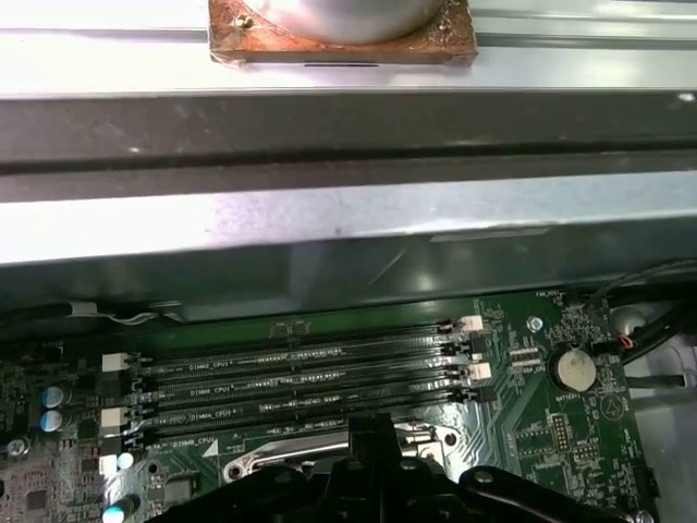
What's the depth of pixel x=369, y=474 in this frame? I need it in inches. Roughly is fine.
4 inches.

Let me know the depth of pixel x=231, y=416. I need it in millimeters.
182 millimeters.

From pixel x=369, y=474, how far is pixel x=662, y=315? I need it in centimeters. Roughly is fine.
21 centimeters.

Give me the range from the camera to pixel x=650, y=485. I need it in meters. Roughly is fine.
0.20 meters.

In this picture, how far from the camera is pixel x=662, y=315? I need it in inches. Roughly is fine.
9 inches.

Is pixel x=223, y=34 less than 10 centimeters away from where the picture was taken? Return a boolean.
False

